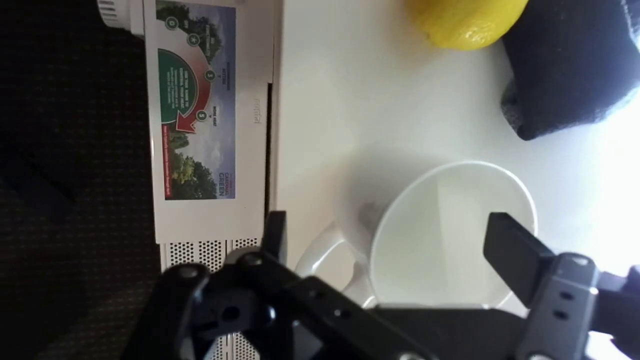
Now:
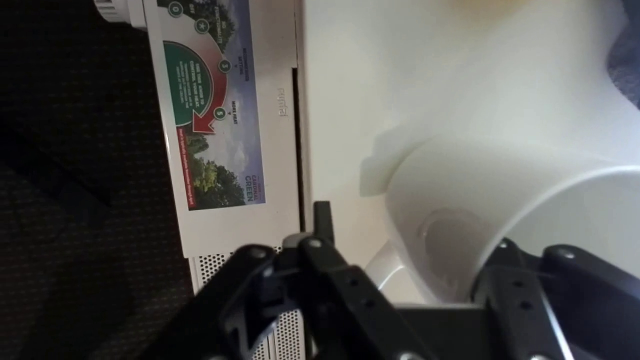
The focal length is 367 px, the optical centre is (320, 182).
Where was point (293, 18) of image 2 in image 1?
[272, 42]
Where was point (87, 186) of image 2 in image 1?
[51, 180]
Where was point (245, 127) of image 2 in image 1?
[223, 129]
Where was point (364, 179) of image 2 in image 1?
[319, 172]
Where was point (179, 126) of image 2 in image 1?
[164, 123]
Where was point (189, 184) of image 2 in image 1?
[168, 176]
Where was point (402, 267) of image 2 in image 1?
[343, 240]
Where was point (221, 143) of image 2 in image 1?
[200, 142]
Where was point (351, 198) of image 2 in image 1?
[307, 187]
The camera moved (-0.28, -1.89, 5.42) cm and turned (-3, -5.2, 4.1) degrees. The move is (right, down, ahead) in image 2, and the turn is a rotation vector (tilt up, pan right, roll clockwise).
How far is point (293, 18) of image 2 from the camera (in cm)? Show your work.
Match in image 1: (272, 42)
Lens distortion: small
Without the rotation = (272, 42) rotated by (3, 5.2, -4.1) degrees = (294, 24)
Parallax in y = 24 - 18 = 6 px, too small to triangulate
Depth ≈ 31.7 cm
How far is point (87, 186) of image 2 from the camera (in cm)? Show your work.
Match in image 1: (51, 180)
Lens distortion: small
Without the rotation = (51, 180) rotated by (3, 5.2, -4.1) degrees = (99, 178)
Parallax in x = 99 - 87 = 12 px
Pixels from centre = 99 - 320 = -221 px
Depth = (focal length * move right - pixels from centre * move ahead) / parallax = (367 * (-0.28) - (-221) * 5.42) / 12 = (-102.76 - (-1197.82)) / 12 = 1095.06 / 12 = 91.3 cm
